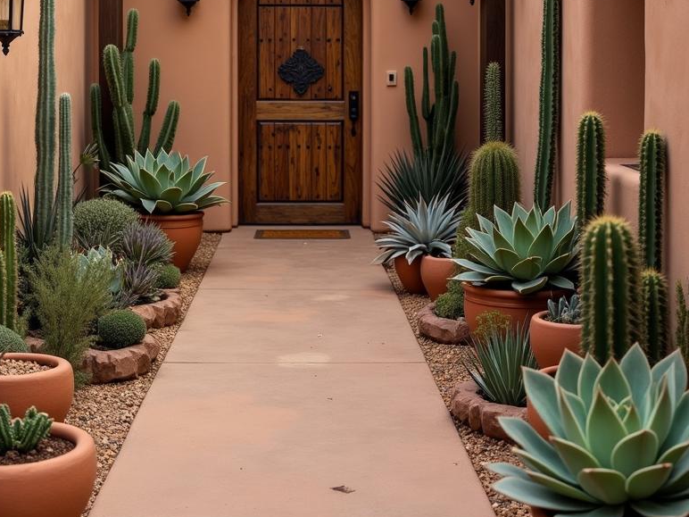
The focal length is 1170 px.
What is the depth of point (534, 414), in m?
4.020
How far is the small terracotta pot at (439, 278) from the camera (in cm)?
764.5
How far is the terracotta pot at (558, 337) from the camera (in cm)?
509.4
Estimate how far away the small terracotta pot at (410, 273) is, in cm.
816.4
